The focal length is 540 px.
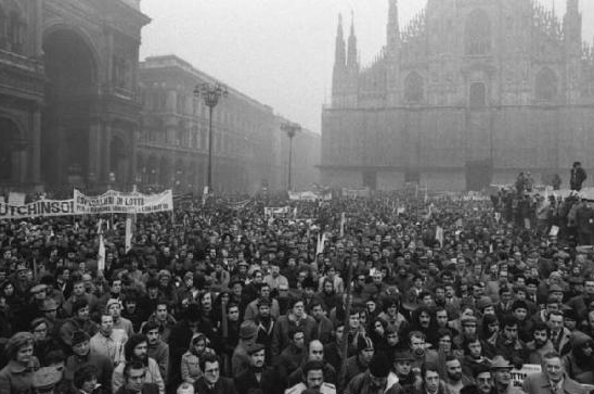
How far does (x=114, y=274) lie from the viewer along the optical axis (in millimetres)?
9969

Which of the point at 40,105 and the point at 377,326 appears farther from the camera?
the point at 40,105

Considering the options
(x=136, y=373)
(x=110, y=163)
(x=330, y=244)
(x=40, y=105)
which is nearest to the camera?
(x=136, y=373)

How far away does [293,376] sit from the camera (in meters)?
5.32

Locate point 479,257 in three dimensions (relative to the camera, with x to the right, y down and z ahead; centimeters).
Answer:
(423, 140, 1248)

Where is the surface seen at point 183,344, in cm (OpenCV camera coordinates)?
(-141, 183, 676)

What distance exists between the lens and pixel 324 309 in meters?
7.67

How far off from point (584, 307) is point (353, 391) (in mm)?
4118

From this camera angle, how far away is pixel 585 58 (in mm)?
49993

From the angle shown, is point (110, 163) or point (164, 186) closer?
point (110, 163)

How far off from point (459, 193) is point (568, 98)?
1525 centimetres

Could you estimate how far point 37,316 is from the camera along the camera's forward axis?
734 cm

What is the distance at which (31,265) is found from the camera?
11613 millimetres

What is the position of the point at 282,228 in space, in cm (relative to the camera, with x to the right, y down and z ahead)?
(-51, 109, 1872)

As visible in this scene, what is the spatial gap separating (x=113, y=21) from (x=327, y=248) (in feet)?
92.7

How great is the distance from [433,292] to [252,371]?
4.07 meters

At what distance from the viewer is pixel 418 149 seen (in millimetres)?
53627

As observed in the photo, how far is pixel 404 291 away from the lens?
31.0 feet

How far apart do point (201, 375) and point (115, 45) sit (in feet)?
114

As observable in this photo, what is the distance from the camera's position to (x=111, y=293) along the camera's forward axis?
8.70 meters

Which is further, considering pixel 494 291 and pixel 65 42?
pixel 65 42

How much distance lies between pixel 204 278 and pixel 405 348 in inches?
178

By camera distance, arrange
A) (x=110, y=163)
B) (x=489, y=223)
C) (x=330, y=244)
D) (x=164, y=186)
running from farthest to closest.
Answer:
(x=164, y=186), (x=110, y=163), (x=489, y=223), (x=330, y=244)
